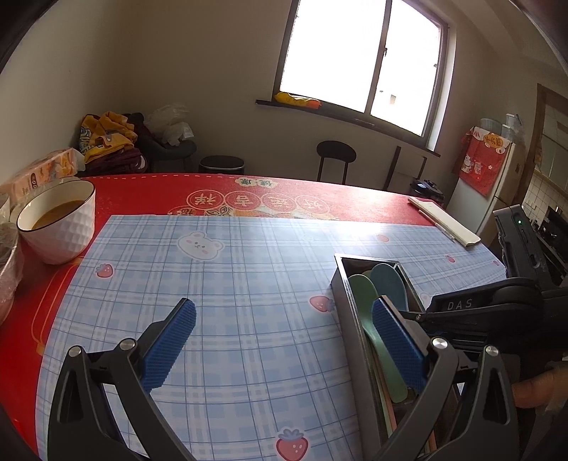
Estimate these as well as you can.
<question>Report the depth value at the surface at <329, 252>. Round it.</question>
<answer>Estimated at 32 centimeters.</answer>
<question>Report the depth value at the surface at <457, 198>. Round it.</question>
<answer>Estimated at 151 centimeters.</answer>
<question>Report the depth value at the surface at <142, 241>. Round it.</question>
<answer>Estimated at 26 centimeters.</answer>
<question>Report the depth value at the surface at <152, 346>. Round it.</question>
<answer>Estimated at 7 centimeters.</answer>
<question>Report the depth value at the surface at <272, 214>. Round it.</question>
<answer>Estimated at 39 centimeters.</answer>
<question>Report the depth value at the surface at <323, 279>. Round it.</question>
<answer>Estimated at 27 centimeters.</answer>
